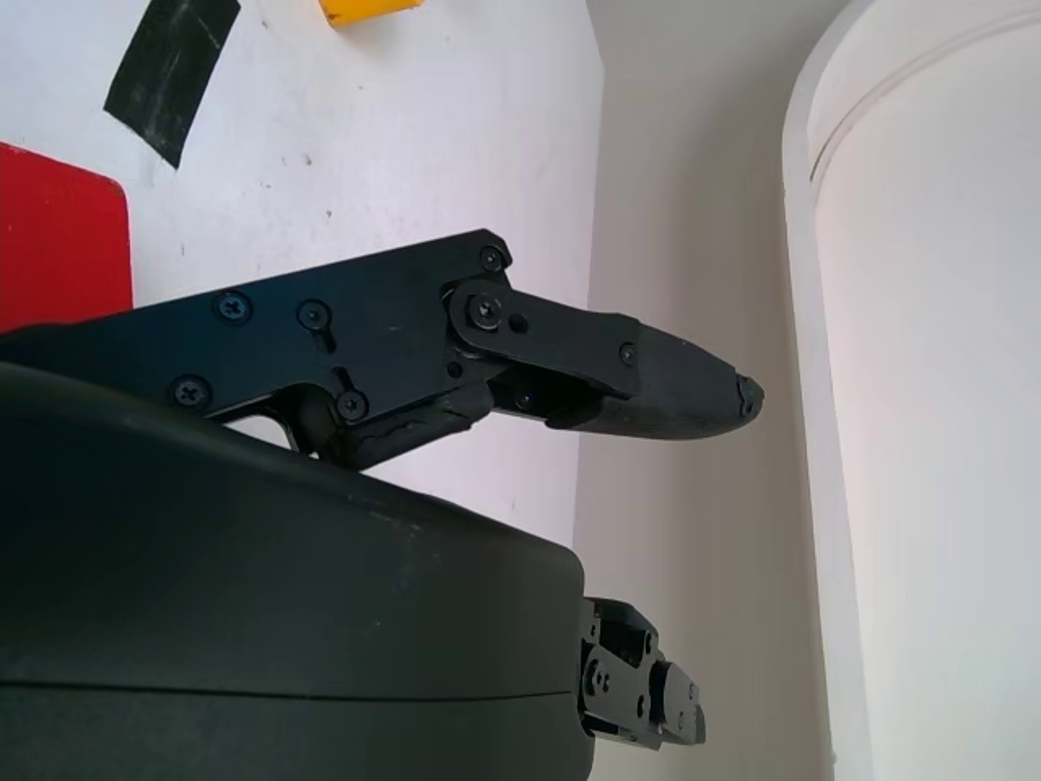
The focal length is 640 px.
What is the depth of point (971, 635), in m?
0.589
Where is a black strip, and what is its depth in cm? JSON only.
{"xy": [168, 64], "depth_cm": 22.7}
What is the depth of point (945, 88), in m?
0.811
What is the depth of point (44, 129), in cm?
18.6
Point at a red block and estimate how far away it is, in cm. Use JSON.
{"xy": [62, 212], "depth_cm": 14.3}
